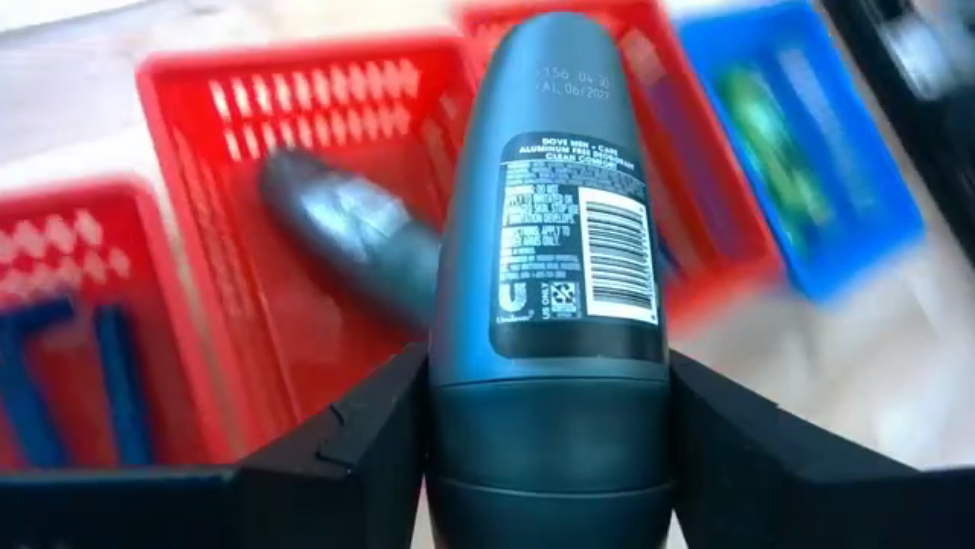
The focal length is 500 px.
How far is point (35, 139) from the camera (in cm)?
20.1
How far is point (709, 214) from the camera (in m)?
0.259
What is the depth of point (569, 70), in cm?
9.8
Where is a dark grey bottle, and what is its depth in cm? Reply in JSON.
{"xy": [550, 471], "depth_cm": 7.3}
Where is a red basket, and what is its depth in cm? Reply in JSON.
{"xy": [83, 237], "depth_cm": 17.2}
